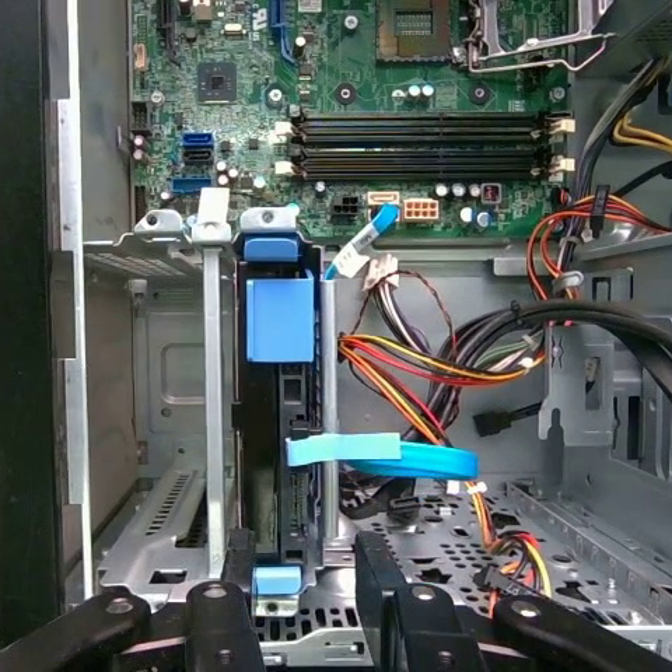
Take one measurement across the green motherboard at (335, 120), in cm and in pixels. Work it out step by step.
Physical span ≈ 22.6 cm
Edges: (132, 120), (548, 120)
Apparent span = 548 − 132 = 416 px
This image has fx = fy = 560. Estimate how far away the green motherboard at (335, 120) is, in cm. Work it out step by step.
Distance from the camera = focal length × physical span ÷ apparent span = 560 × 22.6 ÷ 416 = 30.4 cm
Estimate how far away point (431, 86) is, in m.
0.308
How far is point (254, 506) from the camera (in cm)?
18.1
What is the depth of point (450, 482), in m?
0.324
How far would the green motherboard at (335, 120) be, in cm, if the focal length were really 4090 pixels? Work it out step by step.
Distance from the camera = focal length × physical span ÷ apparent span = 4090 × 22.6 ÷ 416 = 222.2 cm
